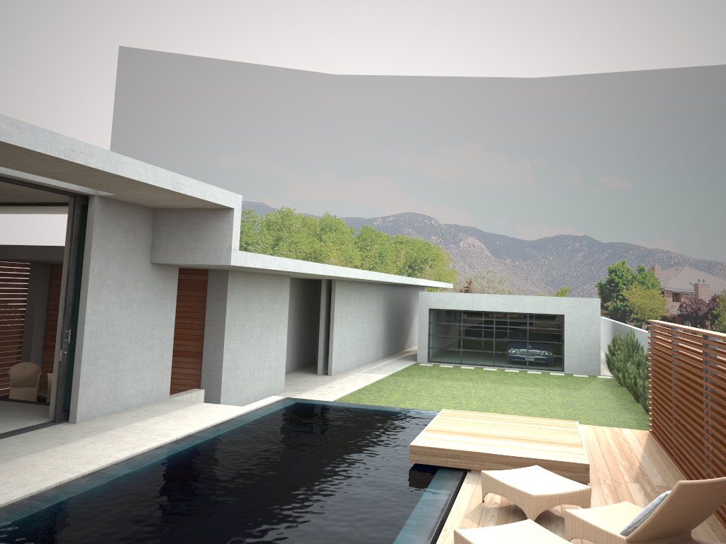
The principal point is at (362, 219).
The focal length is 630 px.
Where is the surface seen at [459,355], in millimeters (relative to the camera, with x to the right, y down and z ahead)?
(3748, 5329, 24444)

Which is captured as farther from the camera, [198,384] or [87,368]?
[198,384]

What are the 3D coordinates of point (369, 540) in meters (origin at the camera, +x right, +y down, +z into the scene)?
(0.05, 2.63, 5.13)

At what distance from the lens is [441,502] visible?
6135 millimetres

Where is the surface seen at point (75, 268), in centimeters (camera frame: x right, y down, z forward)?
(-418, 71, 912)

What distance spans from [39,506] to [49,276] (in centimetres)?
1018

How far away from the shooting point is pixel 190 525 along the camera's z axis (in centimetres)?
530

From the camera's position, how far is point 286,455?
25.1 ft

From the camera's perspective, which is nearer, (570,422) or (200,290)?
(570,422)

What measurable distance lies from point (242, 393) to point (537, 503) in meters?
9.26

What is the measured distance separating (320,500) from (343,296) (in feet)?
47.5

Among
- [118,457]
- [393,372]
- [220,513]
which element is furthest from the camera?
[393,372]

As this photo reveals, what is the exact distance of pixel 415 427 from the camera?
31.2 feet

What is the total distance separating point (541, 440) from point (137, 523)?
4.90 meters

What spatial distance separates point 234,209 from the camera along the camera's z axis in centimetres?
1015

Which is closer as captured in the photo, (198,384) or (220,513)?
(220,513)

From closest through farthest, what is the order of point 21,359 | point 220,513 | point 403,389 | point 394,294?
point 220,513 → point 21,359 → point 403,389 → point 394,294

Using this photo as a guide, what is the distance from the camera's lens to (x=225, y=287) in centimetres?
1305

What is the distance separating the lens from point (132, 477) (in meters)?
6.55

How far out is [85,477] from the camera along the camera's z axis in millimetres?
6495

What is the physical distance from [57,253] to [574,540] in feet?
30.8

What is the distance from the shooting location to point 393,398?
1573cm

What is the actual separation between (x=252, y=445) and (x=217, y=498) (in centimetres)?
208
